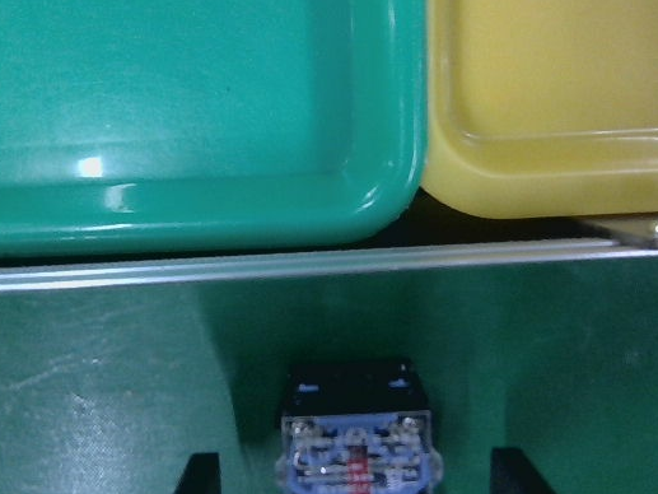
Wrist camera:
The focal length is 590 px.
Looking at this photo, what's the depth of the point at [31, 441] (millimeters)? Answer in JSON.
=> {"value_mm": 156}
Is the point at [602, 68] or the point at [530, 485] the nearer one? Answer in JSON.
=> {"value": "point at [530, 485]"}
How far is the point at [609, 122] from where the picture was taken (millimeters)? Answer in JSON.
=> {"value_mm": 209}
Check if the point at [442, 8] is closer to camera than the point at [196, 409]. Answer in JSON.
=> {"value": false}
